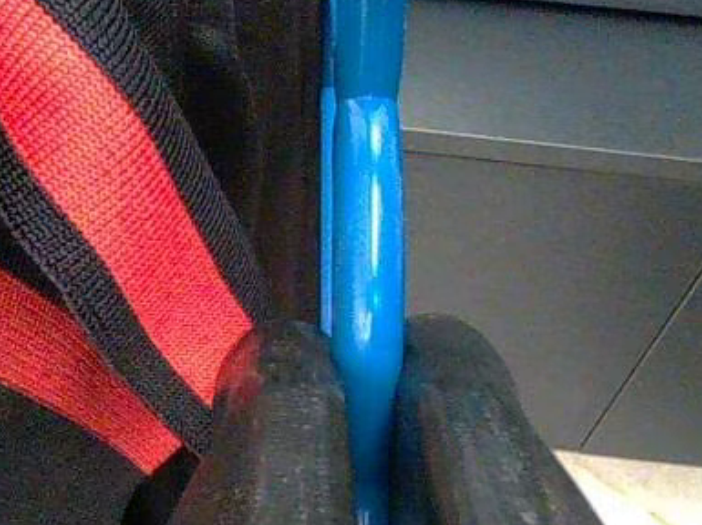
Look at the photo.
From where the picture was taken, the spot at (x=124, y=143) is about 8.2 centimeters away.
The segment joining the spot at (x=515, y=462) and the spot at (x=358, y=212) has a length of 3.8 centimeters.
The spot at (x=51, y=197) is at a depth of 7.9 centimeters.
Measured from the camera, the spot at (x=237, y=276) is 10.2 centimeters away.
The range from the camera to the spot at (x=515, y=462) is 6.4 centimeters.
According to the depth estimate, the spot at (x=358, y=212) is 9.1 centimeters from the camera.
